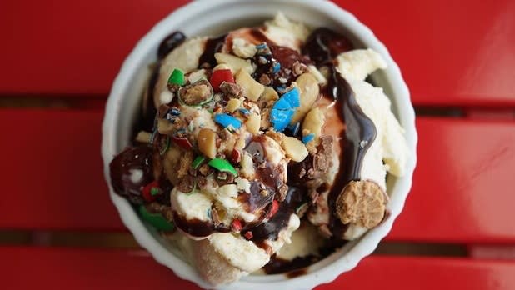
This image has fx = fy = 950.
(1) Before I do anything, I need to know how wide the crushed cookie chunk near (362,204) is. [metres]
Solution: 0.016 m
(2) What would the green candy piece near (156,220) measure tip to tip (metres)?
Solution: 0.012 m
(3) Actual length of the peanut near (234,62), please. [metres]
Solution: 0.013 m
